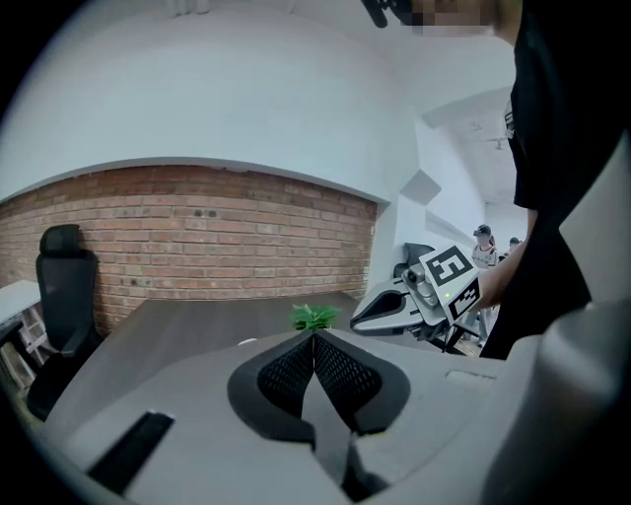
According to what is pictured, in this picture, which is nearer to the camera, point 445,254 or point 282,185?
point 445,254

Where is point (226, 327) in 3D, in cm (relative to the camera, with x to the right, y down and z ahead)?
(-34.7, 29.7, 49.3)

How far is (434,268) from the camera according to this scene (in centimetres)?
17.6

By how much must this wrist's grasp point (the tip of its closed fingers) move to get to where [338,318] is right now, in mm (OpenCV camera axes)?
(103, 265, 565)

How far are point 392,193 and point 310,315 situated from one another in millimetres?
949

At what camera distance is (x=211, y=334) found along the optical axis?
433 mm

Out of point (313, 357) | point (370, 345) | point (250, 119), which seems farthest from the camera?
point (250, 119)

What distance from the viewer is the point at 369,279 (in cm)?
112.1

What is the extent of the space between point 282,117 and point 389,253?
1.020m

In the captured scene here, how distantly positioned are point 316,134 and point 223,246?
74.1 cm

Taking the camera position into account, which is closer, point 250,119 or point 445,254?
point 445,254

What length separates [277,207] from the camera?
0.764 m

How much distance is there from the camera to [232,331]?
478mm

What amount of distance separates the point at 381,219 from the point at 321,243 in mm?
500

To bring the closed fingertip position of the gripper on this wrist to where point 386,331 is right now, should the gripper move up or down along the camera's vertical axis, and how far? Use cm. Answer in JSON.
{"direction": "down", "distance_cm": 6.1}

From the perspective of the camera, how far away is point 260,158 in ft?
1.857

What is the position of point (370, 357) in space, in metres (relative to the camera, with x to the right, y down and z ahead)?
(0.027, 0.053, 0.063)

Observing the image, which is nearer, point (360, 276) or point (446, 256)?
point (446, 256)

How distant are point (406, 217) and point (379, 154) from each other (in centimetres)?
47.8

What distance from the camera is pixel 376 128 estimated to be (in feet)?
2.661

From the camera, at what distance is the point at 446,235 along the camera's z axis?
4.900 ft

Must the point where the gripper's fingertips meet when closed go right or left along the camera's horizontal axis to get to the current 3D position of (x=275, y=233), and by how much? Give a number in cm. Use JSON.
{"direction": "left", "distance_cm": 22.2}

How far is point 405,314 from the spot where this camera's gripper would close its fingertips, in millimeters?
144

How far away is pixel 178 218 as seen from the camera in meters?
0.555

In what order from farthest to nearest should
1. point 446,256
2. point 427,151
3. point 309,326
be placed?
point 427,151 > point 309,326 > point 446,256

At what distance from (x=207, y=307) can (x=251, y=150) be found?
2.453 ft

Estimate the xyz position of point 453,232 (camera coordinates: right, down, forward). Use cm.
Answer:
(184.7, -26.3, 157.5)
